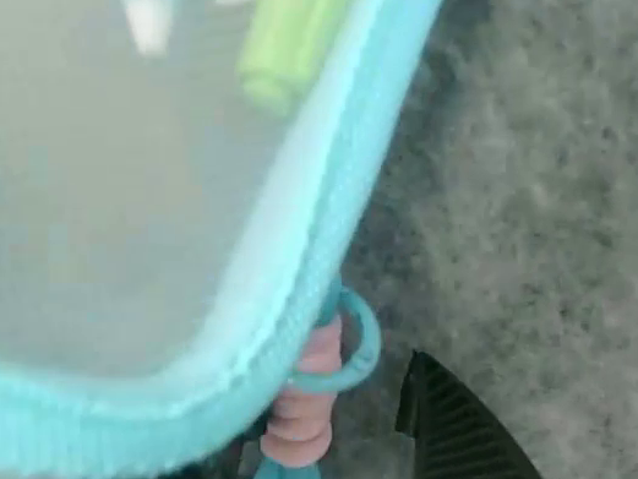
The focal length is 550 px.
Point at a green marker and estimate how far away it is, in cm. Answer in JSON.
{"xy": [295, 25], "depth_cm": 11.8}
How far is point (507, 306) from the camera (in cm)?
13.1
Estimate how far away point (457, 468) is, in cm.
9.3
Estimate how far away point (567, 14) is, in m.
0.125
